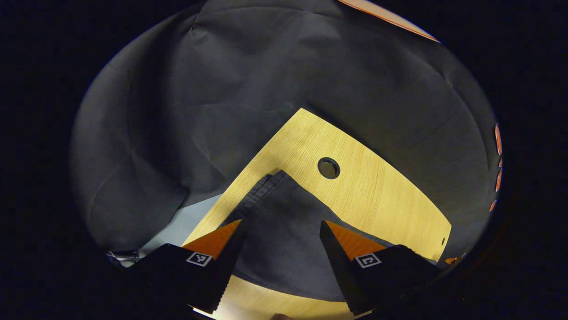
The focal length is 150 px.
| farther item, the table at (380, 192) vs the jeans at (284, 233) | the table |
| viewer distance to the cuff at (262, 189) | 24.8 centimetres |
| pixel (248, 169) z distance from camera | 27.3 centimetres |
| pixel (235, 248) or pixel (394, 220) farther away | pixel (394, 220) |
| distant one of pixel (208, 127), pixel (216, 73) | pixel (208, 127) |
